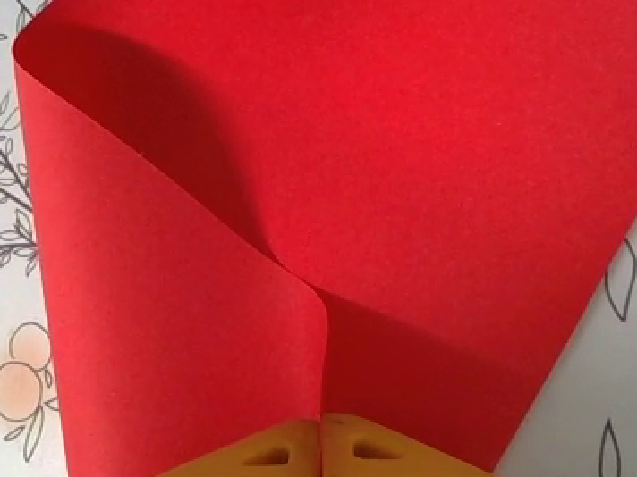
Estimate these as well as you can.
**I want to know how far the spot at column 414, row 297 is from the sheet at column 530, row 75. Measure in cm.**
Around 3.4 cm.

**The spot at column 430, row 456 or the spot at column 212, row 120: which one is farther away from the camera?**
The spot at column 212, row 120.

**What depth would a depth sensor at the camera report for the sheet at column 530, row 75? Measure in cm.**
Around 9.4 cm.

**Could you estimate how far the spot at column 414, row 297 is from the camera? Measure in cm.**
Around 9.7 cm.

